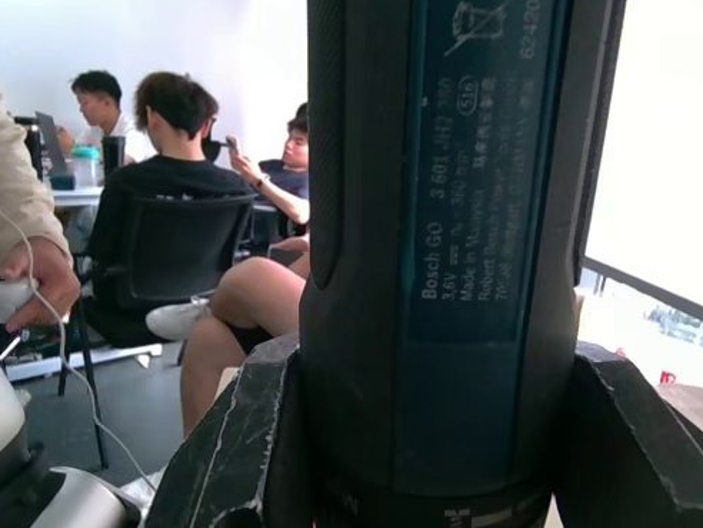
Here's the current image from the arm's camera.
What is the distance between the camera and the thick black cylindrical electric screwdriver near (450, 229)? (in cm) Use a full sentence.
=> The thick black cylindrical electric screwdriver near (450, 229) is at a depth of 6.0 cm.
I'm wondering how far point (462, 435) is from the thick black cylindrical electric screwdriver near (450, 229). (in cm) Use a full sentence.
=> The direct distance between the thick black cylindrical electric screwdriver near (450, 229) and point (462, 435) works out to 2.6 cm.
distance from camera to point (273, 428)? (in cm) Use a full sentence.
=> From where the picture was taken, point (273, 428) is about 6.3 cm away.
What's the depth to point (226, 427)? (in cm) Use a full sentence.
=> From where the picture was taken, point (226, 427) is about 6.5 cm away.
camera to point (435, 368) distance pls
(in cm) Use a full sentence.
=> The picture puts point (435, 368) at a depth of 6.4 cm.
distance camera point (462, 435)
(in cm) Use a full sentence.
=> The picture puts point (462, 435) at a depth of 6.7 cm.
Would you say point (363, 417) sits under 8.7 cm away from the camera? True or false?
=> true
From where this photo was taken, how far away is point (525, 206)? (in cm) Use a full sentence.
=> The camera's distance to point (525, 206) comes out to 6.0 cm.
